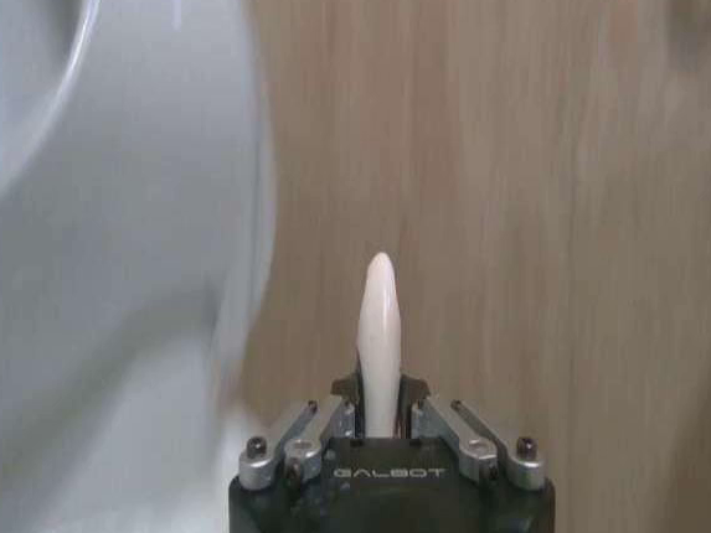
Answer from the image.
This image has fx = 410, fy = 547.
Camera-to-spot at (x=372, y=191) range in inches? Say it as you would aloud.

Nineteen inches

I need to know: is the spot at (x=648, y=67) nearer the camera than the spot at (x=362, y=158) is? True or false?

True

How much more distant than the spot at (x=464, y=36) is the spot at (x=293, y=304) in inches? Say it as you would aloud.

Four inches

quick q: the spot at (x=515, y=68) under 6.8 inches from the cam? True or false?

False

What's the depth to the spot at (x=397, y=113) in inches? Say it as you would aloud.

Eighteen inches

